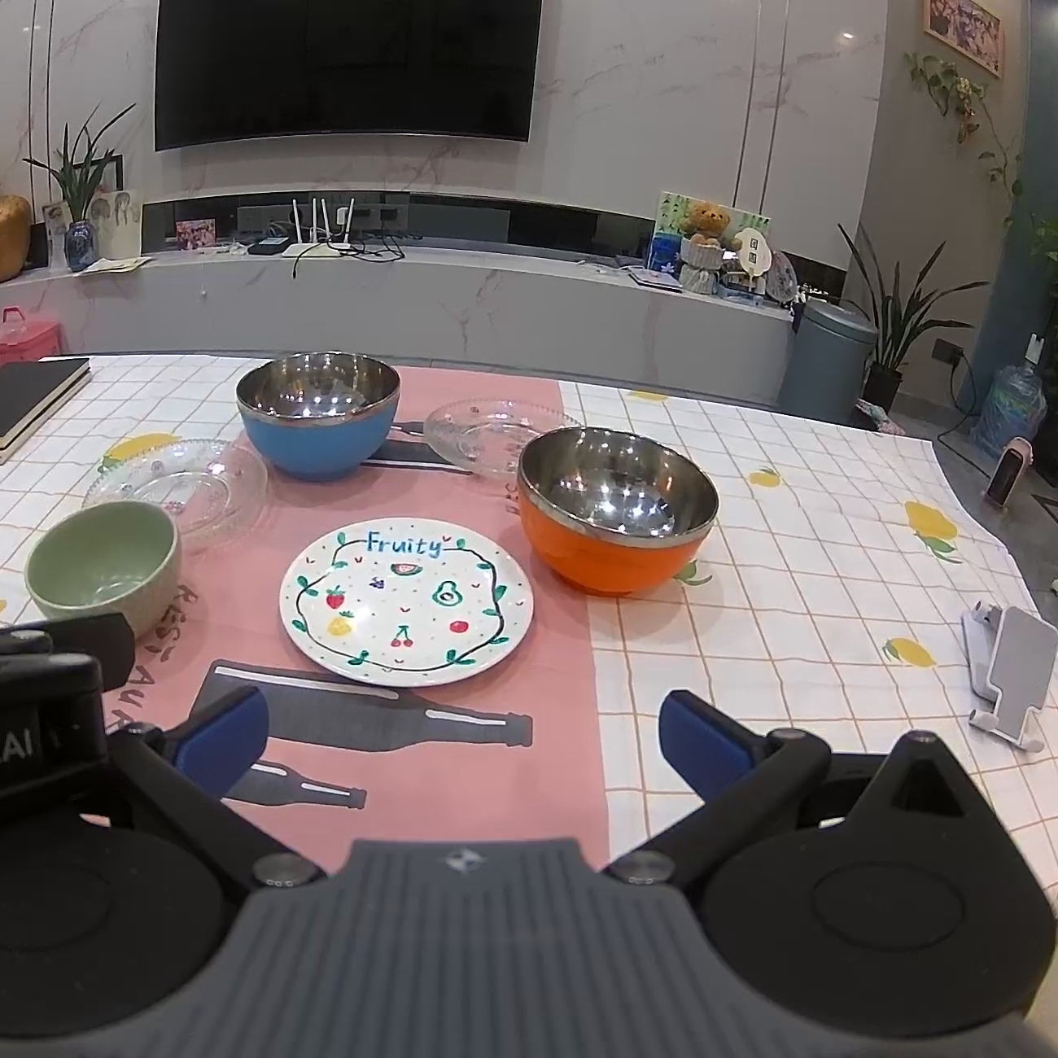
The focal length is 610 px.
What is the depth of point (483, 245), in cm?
174.9
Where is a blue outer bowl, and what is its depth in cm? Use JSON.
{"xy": [323, 446], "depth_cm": 42.1}
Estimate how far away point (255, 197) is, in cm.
167.5
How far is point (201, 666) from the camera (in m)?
0.306
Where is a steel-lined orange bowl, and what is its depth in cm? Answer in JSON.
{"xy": [618, 512], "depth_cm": 38.9}
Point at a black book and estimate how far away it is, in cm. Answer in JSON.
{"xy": [16, 398], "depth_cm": 51.1}
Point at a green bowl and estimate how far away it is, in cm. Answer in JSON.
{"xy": [111, 556], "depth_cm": 33.2}
